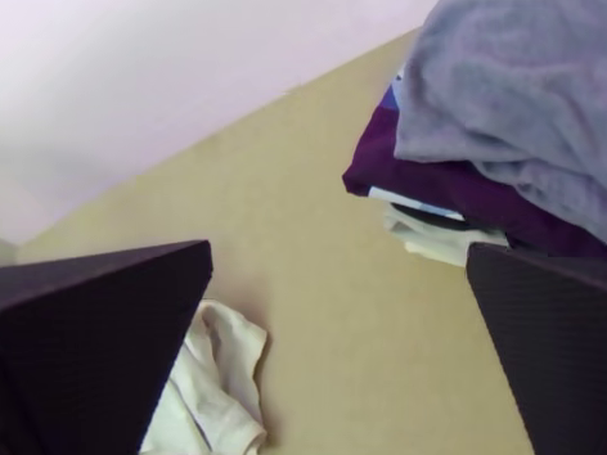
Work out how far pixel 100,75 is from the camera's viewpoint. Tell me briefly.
The depth is 56.1 cm.
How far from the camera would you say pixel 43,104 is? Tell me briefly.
Somewhere near 59.9 cm.
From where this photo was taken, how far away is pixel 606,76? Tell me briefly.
Estimated at 16.7 cm.
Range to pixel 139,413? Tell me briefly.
Roughly 8.0 cm.
